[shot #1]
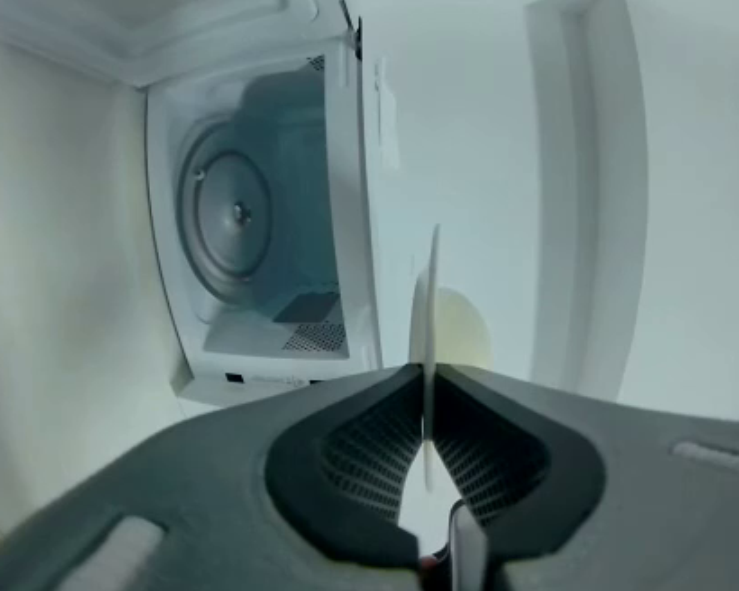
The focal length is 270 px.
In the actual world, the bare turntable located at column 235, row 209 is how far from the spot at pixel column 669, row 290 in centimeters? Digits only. 81.1
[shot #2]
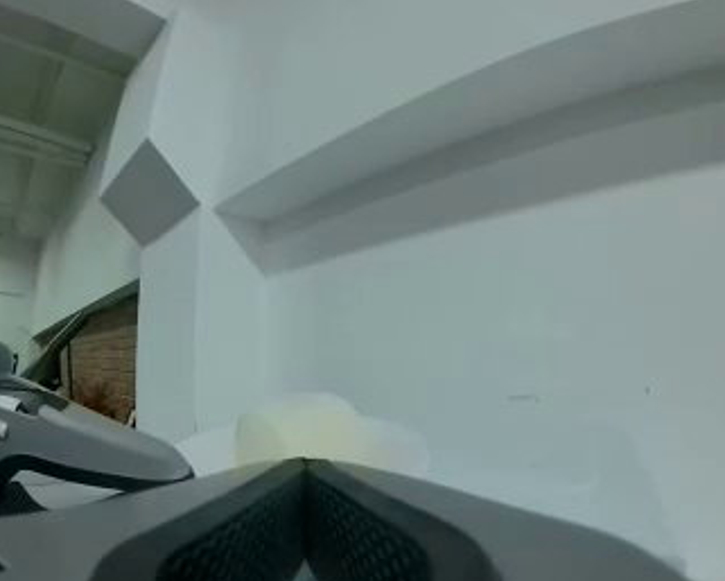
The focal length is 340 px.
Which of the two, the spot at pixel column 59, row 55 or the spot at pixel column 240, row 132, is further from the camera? spot at pixel column 59, row 55
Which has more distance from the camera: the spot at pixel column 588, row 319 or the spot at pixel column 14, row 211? spot at pixel column 14, row 211
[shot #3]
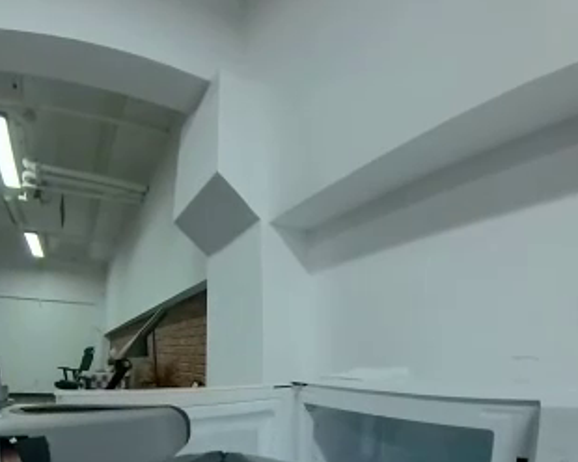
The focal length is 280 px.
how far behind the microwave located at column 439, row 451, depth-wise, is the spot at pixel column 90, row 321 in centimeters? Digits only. 402.6
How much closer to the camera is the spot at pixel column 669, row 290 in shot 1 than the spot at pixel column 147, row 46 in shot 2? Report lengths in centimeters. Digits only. 51.6
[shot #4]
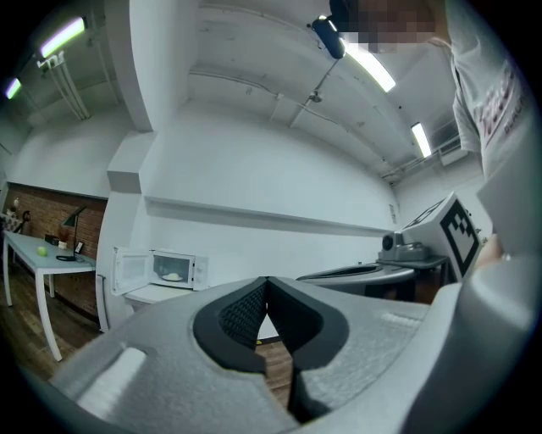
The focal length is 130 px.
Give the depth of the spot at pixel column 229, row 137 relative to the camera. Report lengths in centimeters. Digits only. 145.2
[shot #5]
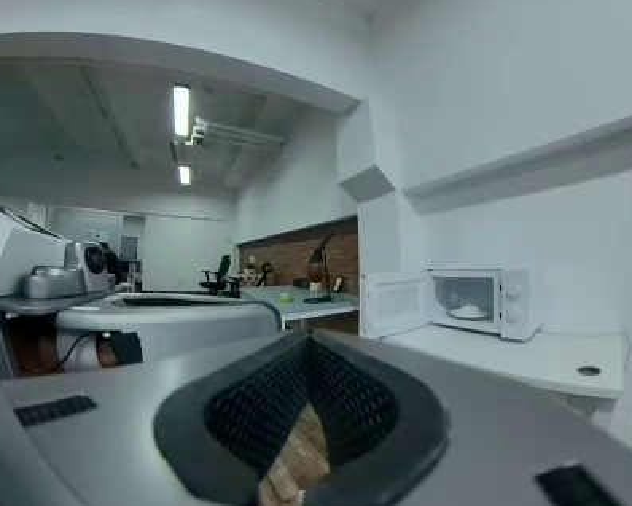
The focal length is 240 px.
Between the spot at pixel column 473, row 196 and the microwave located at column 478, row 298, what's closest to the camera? microwave located at column 478, row 298
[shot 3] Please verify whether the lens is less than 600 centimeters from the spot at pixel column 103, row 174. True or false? True
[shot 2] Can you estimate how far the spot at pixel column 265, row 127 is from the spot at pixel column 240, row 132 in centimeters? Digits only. 10.6
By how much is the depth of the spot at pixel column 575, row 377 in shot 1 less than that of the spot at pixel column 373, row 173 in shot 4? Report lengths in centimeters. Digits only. 223.7
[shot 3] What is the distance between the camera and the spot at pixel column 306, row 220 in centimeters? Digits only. 95.3
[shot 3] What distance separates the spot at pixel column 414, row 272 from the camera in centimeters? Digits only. 69.6
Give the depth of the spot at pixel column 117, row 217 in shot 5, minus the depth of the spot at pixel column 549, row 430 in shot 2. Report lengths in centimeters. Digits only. 454.5
